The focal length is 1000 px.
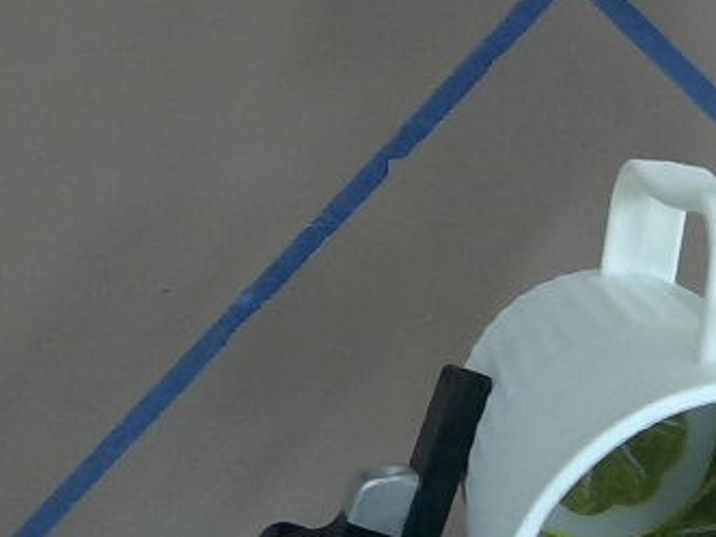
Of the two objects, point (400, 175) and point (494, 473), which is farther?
point (400, 175)

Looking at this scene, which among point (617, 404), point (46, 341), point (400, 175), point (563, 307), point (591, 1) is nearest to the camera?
point (617, 404)

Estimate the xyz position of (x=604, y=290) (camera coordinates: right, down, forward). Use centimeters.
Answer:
(5.4, 0.5, 21.5)

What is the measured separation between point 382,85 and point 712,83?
0.128 meters

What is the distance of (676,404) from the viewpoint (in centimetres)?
16.4

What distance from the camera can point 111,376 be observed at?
42.4 cm

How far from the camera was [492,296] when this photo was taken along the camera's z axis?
405mm

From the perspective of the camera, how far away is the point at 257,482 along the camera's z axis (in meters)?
0.433

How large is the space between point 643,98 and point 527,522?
0.248 m

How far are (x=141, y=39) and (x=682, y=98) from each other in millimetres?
209

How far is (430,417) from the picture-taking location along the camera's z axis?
0.220 meters

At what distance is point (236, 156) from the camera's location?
0.395m

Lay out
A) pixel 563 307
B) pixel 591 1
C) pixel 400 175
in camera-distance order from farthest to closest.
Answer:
pixel 400 175, pixel 591 1, pixel 563 307

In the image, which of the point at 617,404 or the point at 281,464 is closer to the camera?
the point at 617,404

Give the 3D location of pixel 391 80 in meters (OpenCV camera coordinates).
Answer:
(0.013, -0.072, 0.383)

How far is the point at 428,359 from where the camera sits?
41.4 centimetres

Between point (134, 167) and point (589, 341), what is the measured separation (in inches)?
9.78

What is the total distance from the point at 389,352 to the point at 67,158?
0.484 feet

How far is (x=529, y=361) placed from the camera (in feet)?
0.676

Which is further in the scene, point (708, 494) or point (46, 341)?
point (46, 341)

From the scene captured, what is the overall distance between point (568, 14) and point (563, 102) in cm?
3.4

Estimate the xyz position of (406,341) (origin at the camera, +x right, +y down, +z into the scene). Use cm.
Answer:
(2.0, 3.0, 41.2)

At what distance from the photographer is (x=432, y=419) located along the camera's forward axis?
217 millimetres
